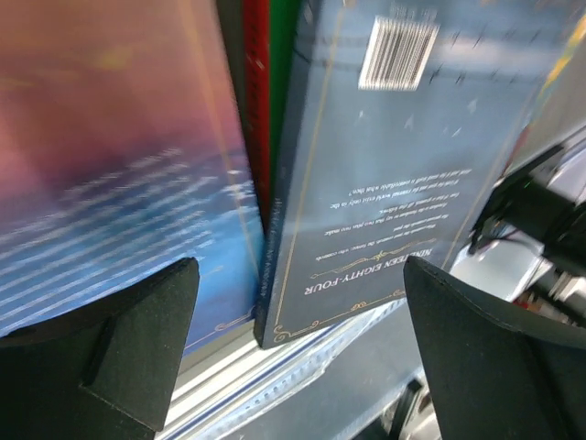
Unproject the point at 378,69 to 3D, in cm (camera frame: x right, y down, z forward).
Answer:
(3.0, -5.7, 13.3)

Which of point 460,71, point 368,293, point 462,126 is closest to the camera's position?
point 460,71

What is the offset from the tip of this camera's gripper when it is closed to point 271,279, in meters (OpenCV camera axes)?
(-0.015, 0.011, 0.038)

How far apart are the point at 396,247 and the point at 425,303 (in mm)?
103

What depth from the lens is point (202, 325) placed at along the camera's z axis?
0.667 feet

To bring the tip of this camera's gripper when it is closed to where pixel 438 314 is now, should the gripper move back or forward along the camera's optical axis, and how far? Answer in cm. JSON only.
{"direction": "back", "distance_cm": 3.8}

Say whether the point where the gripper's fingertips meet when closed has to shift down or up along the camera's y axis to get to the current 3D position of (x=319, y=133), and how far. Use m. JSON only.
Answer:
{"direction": "up", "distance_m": 0.053}

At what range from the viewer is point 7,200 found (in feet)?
0.37

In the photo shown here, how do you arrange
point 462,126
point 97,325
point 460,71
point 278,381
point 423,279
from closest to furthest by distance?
point 97,325
point 423,279
point 460,71
point 462,126
point 278,381

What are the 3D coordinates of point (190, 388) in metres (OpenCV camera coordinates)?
(-0.085, 0.134, 0.284)

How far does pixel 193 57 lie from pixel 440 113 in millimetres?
111

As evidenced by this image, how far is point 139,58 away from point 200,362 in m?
0.23

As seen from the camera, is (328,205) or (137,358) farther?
(328,205)

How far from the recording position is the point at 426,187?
197mm

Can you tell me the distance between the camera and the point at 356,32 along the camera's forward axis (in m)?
0.12

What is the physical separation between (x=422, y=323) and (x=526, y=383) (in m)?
0.06

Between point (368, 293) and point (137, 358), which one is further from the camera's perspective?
point (368, 293)

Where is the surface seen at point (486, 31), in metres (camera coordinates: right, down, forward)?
(0.079, -0.078, 0.147)

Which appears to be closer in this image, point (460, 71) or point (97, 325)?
point (97, 325)

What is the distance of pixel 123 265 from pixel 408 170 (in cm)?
14.0

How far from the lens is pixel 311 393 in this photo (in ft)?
1.48

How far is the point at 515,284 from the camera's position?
0.82 metres

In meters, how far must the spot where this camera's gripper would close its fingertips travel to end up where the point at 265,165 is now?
0.06

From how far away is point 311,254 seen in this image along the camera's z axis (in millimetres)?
185

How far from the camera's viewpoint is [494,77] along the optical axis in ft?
0.55

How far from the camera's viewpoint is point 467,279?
0.55 m
